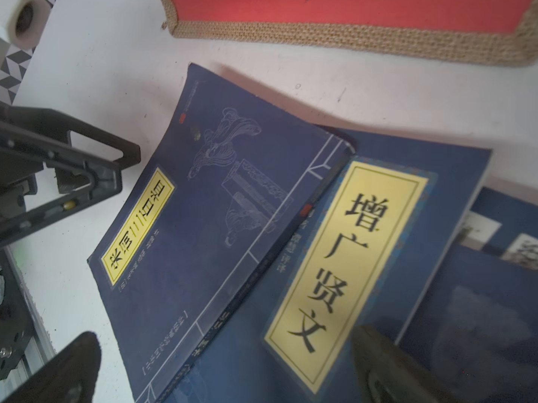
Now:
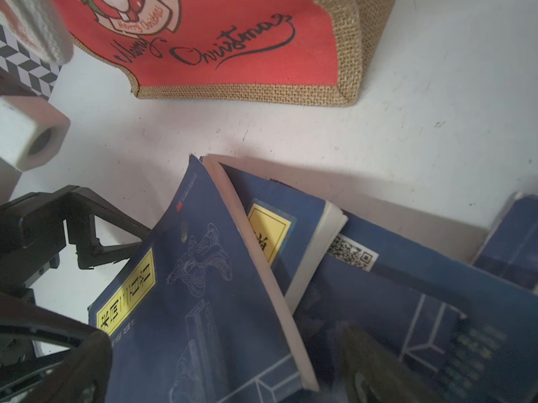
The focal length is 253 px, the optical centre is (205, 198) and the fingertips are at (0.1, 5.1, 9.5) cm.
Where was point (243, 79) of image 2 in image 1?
[348, 17]
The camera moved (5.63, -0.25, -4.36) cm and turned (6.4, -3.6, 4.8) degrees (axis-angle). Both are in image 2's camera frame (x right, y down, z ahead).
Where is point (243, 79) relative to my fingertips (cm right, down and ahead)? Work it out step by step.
Match in image 1: (348, 17)
Lens distortion: small
Without the rotation = (348, 17) rotated by (-6.4, 3.6, -4.8) degrees = (344, 40)
Shift in x = 344 - 243 = 101 px
Pixels from centre = 344 - 205 = 139 px
Depth = (focal length * move right - pixels from centre * move ahead) / shift = (253 * 5.63 - 139 * (-4.36)) / 101 = (1424.39 - (-606.04)) / 101 = 2030.43 / 101 = 20.1 cm
Right of the camera ≈ 3.0 cm
Down from the camera ≈ -8.9 cm
Offset = (right, down, depth) - fingertips = (3.0, -8.9, 20.1) - (0.1, 5.1, 9.5) = (2.9, -14.0, 10.6) cm
Would the fingertips close on that exact spot? no
